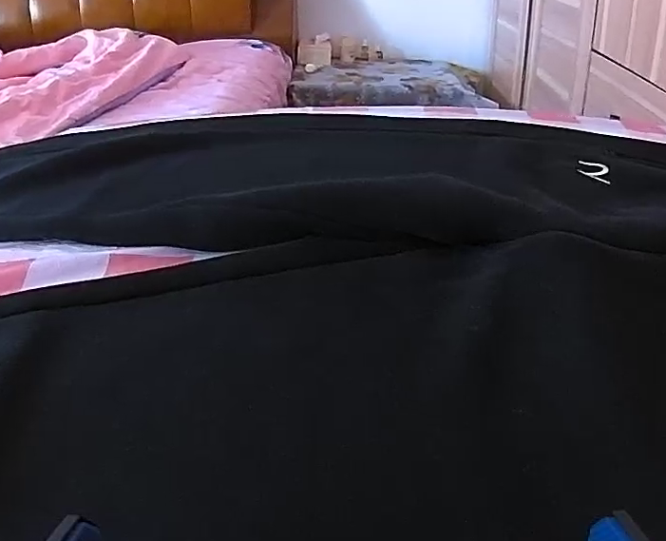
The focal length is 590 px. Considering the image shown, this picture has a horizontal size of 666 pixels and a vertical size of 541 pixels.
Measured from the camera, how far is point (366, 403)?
0.24 m

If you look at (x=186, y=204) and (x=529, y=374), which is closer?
(x=529, y=374)

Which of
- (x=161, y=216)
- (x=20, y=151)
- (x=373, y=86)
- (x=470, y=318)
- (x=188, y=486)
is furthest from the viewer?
(x=373, y=86)

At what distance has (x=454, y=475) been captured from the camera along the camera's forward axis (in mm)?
210

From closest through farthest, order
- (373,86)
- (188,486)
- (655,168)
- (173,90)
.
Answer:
1. (188,486)
2. (655,168)
3. (173,90)
4. (373,86)

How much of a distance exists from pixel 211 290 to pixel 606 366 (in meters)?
0.21

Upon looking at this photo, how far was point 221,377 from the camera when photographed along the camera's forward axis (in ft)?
0.85

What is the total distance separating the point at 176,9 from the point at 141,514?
1.64m

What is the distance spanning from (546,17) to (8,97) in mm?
1169

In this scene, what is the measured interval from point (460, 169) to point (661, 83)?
0.59m

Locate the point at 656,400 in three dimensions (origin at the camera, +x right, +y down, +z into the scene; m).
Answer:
(0.145, 0.054, 0.230)

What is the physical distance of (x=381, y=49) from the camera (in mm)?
1803

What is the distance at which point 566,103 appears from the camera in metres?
1.18

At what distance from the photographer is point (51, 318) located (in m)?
0.30

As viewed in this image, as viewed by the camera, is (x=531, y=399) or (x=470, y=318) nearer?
(x=531, y=399)

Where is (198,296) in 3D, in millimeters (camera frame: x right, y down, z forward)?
(-73, 13, 315)

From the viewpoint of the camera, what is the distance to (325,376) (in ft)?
0.85

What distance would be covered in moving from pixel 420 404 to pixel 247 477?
3.12 inches

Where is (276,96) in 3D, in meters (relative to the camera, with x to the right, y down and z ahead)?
(-0.131, -0.412, 1.339)

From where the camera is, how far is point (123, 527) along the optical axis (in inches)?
7.64

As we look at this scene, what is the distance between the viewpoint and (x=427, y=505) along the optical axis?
20.0cm

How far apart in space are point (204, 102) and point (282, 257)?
2.712 ft

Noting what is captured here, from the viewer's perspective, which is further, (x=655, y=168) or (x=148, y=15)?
(x=148, y=15)
